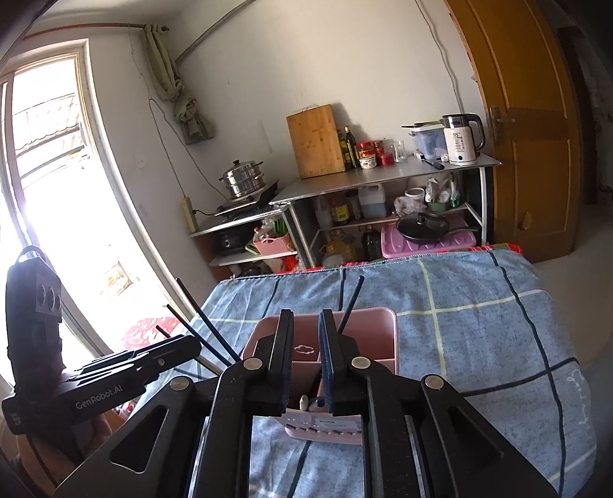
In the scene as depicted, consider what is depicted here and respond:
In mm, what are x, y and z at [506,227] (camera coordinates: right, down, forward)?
(1158, -137, 1020)

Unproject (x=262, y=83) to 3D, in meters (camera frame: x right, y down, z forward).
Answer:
(-0.291, -1.119, 1.304)

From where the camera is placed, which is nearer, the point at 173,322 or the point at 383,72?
the point at 383,72

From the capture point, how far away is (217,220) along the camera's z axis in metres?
1.447

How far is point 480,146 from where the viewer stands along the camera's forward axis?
800 millimetres

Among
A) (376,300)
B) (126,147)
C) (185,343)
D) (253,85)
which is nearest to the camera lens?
(185,343)

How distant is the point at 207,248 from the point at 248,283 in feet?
3.697

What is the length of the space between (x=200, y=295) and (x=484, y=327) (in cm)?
160.3

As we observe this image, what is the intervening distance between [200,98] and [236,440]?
197.7cm

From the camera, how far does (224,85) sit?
134.7cm

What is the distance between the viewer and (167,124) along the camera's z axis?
1.279 metres

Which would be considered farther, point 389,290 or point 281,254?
point 281,254

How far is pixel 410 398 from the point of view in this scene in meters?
0.062

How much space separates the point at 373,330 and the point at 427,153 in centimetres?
121.9

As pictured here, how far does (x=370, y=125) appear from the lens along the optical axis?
4.268ft

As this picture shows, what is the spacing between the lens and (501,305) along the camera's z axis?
285 mm

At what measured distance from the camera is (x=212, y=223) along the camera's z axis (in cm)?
144.9

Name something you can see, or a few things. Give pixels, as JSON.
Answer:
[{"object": "bright window", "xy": [54, 191]}]
